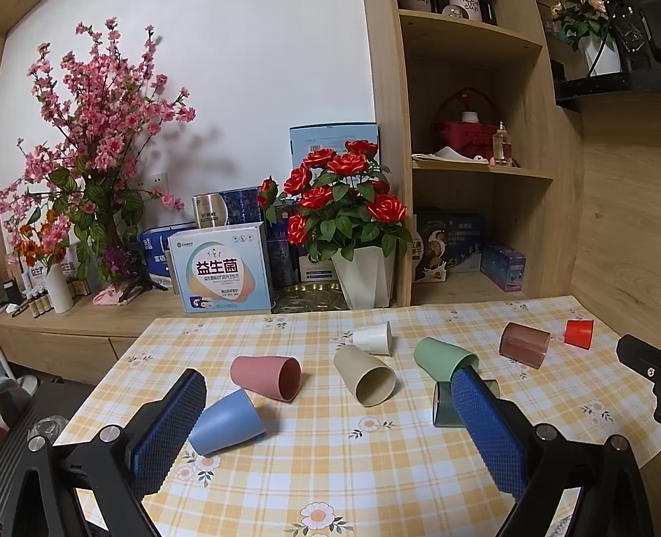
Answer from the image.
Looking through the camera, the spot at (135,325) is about 78.0 cm away.
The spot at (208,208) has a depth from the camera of 85.0 cm.
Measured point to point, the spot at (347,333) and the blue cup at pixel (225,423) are 35.9 cm apart.
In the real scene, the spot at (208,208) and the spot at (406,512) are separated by 87.4 cm, point to point.
